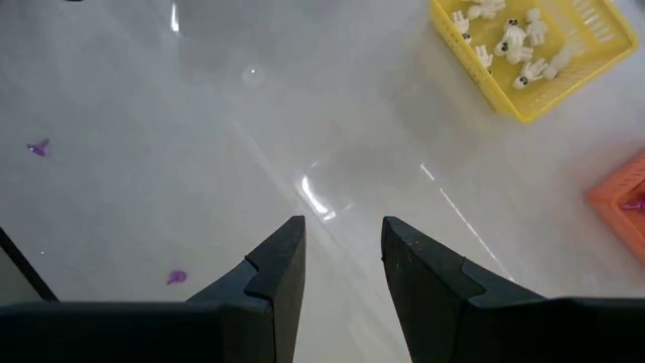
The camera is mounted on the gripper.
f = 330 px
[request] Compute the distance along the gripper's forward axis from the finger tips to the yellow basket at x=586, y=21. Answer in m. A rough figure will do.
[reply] 0.23m
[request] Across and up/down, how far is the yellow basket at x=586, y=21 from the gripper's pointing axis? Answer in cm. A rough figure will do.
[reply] 23cm right, then 9cm up
